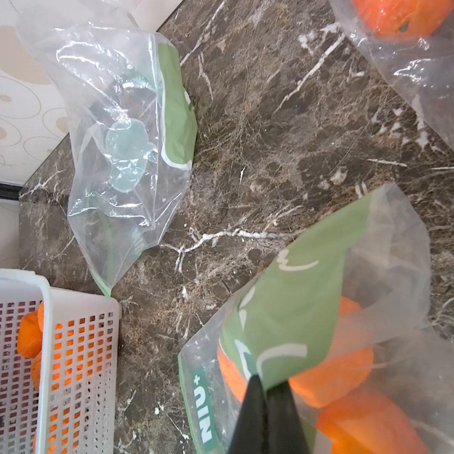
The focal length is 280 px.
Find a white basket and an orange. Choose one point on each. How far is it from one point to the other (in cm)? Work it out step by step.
White basket: at (69, 413), depth ≈ 33.2 cm
Orange: at (405, 6), depth ≈ 17.5 cm
Gap across the image ≈ 46.2 cm
Depth gap = 33.2 − 17.5 = 15.7 cm
Distance = √(gap across the image² + depth gap²) = √(46.2² + 15.7²) = 48.8 cm
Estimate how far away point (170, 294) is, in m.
0.359
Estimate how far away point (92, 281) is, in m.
0.474
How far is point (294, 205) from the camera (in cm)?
26.7
